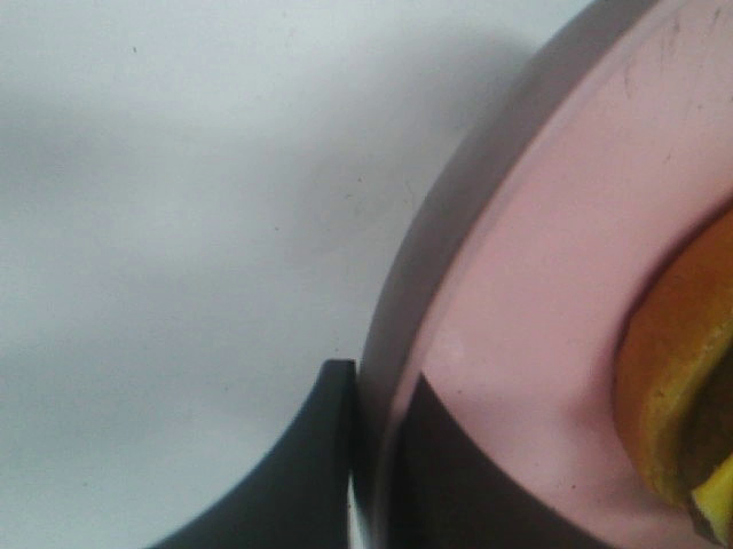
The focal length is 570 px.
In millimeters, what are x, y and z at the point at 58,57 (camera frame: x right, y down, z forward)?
(-88, -56, 165)

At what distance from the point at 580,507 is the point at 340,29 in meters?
0.166

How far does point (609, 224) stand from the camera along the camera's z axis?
120 millimetres

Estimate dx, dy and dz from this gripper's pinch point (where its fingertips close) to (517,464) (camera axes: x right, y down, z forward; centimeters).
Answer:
(3.5, 1.9, 1.6)

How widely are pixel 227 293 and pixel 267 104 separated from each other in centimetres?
7.3

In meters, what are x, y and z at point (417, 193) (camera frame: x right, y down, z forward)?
(0.022, -0.025, 0.245)

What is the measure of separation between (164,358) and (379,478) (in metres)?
0.148

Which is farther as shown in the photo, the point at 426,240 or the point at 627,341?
the point at 627,341

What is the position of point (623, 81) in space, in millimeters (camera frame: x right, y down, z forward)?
(46, -30, 103)

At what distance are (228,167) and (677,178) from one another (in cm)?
13.9

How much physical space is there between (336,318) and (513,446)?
0.412 feet

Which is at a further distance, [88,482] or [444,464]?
[88,482]

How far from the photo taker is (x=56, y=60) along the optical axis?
16.4cm

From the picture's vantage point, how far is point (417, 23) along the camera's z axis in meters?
0.214

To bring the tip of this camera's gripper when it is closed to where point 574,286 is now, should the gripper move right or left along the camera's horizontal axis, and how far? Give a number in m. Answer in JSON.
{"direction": "right", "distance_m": 0.045}

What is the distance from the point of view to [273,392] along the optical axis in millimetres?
248

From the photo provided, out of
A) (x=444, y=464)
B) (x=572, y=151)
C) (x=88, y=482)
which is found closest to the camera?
(x=444, y=464)

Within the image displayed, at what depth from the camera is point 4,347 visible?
188 mm

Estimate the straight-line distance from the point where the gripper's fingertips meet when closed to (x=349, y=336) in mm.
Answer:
137

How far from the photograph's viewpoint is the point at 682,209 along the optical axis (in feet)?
0.416

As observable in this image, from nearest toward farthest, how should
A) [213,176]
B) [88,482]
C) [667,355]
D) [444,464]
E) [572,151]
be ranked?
[444,464] → [572,151] → [667,355] → [213,176] → [88,482]

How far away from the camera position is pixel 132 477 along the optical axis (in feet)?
0.754

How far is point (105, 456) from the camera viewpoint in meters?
0.221

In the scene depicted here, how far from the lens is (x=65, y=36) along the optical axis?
163 mm

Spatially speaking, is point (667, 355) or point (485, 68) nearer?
point (667, 355)

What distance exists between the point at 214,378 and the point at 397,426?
15.8cm

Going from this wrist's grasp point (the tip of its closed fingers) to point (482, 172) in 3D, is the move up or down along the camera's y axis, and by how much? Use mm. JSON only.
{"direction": "up", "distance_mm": 43}
